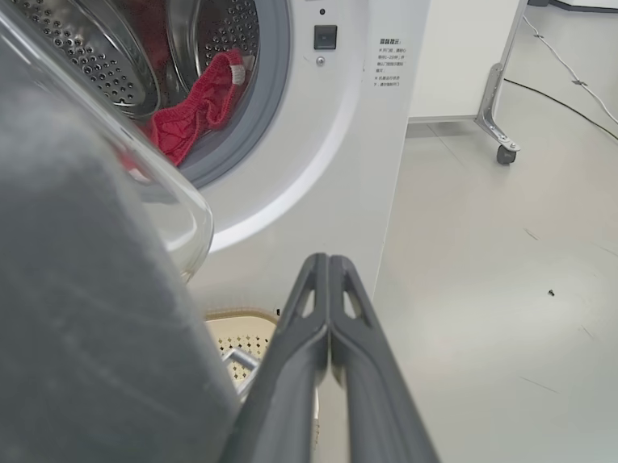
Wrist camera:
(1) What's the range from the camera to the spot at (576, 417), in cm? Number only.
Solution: 51.9
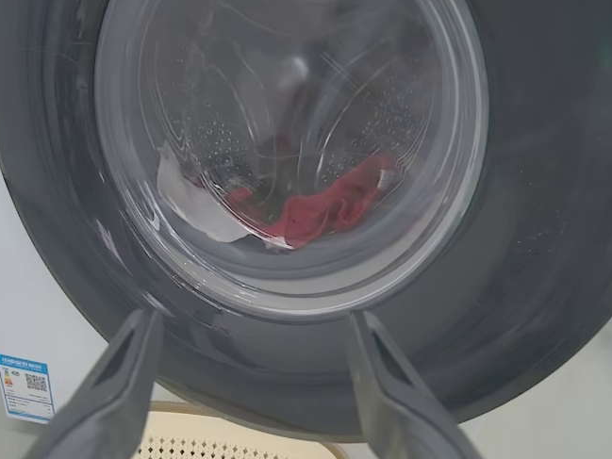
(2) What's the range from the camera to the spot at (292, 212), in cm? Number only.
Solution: 43.5
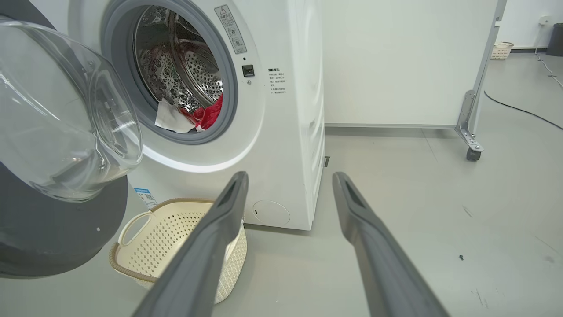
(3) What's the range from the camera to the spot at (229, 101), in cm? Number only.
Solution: 44.4
